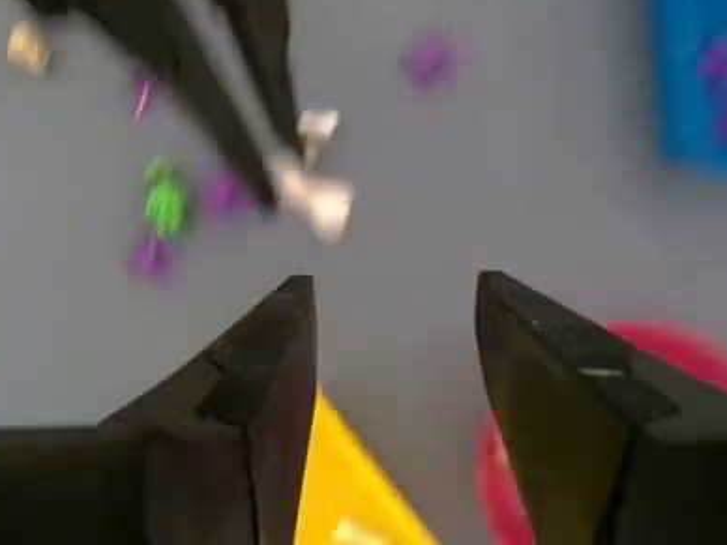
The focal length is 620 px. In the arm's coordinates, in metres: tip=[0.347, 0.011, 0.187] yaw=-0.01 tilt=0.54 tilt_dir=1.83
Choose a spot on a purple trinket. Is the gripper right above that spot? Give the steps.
Purple trinket: pixel (426, 64)
Going straight down, the gripper lands at: (423, 306)
Offset right in the image: about 0.004 m
Offset up in the image: about 0.120 m
Image right, in the arm's axes = (cos(yaw), sin(yaw)) = (cos(-0.01), sin(-0.01)) = (1.000, -0.010)
Image up, in the arm's axes = (-sin(yaw), cos(yaw)) = (0.010, 1.000)
Move = offset right * image right + offset up * image up = 0.004 * (1.000, -0.010) + 0.120 * (0.010, 1.000) = (0.005, 0.120) m
Target = tip + move = (0.347, 0.011) + (0.005, 0.120) = (0.352, 0.131) m
Length of the move = sqrt(0.005^2 + 0.120^2) = 0.120 m
Lined up (within 0.02 m)? 0.120 >= 0.02, so no
